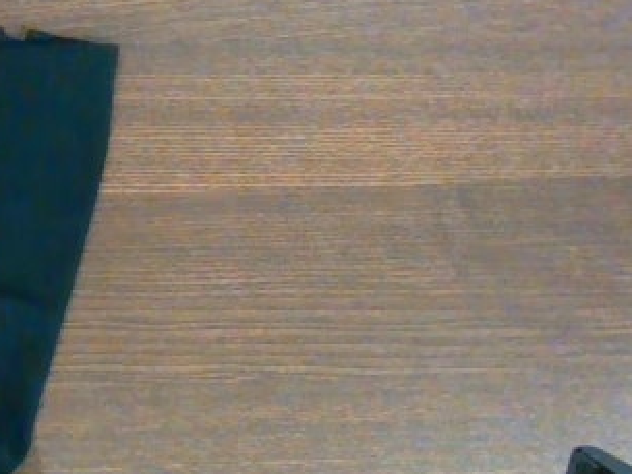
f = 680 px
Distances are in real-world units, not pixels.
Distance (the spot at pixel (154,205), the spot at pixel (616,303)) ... 26.1cm
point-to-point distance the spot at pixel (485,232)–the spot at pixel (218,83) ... 17.3cm
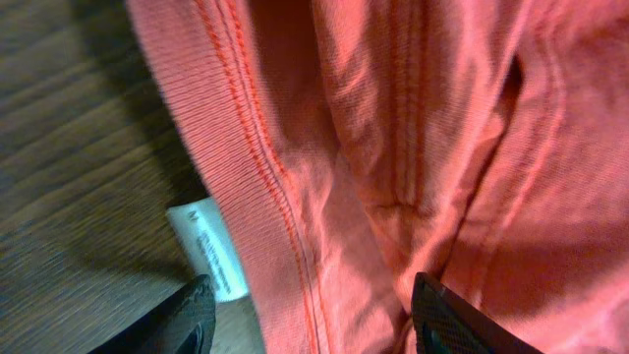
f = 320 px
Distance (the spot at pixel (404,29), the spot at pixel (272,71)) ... 3.6cm
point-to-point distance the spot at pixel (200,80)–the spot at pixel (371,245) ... 8.1cm
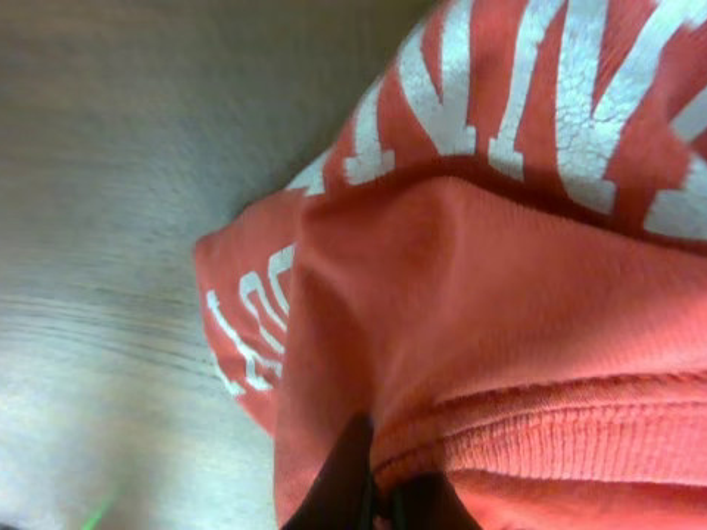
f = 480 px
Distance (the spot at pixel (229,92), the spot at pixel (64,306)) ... 17.0cm
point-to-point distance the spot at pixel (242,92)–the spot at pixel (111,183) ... 8.0cm
